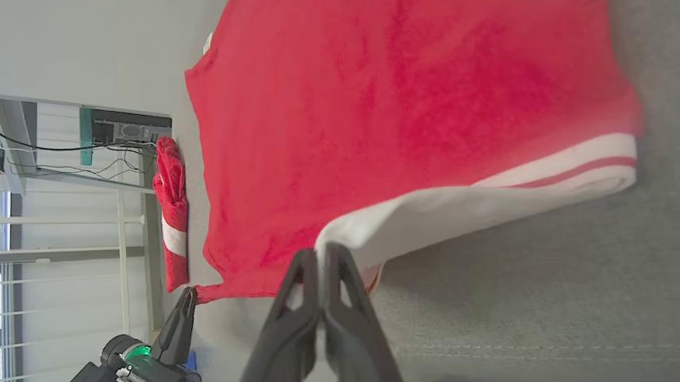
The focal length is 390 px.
**Between pixel <581, 276> and the garment near <397, 90>, how much farther out is the latter? Reply in plain English.**
The camera's distance to the garment near <397, 90> is greater than its distance to pixel <581, 276> by 60 mm.

**What's the camera depth reading for pixel <110, 299>? Reply in plain English.**
Pixel <110, 299> is at a depth of 2380 mm.

**Which is closer to the camera if you compare pixel <1, 227> and pixel <481, 169>? Reply in plain English.**
Comparing pixel <1, 227> and pixel <481, 169>, the smaller distance from the camera belongs to pixel <481, 169>.

